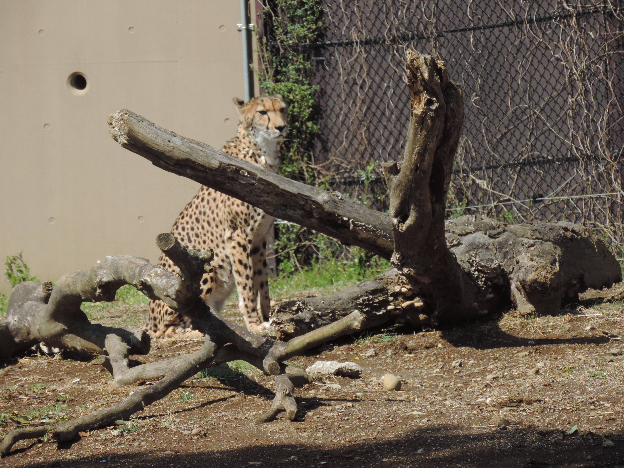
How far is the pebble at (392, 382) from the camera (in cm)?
2540.0
